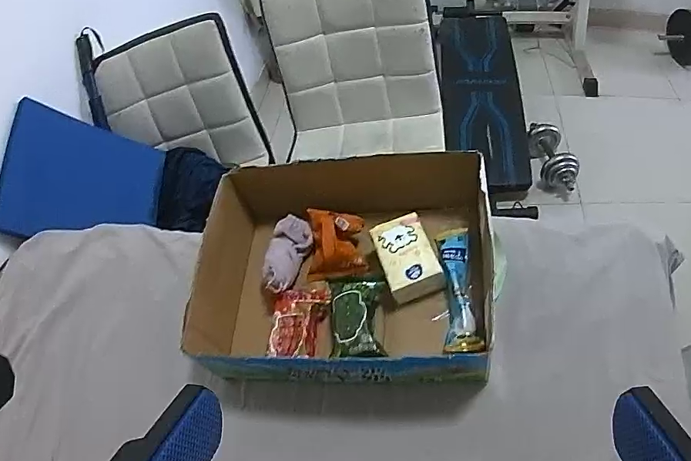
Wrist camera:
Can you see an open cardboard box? Yes.
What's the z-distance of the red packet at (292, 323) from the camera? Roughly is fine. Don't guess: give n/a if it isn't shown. 21 inches.
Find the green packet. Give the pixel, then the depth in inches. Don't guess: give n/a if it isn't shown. (353, 317), 21 inches
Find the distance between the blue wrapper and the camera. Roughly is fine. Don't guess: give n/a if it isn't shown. 21 inches.
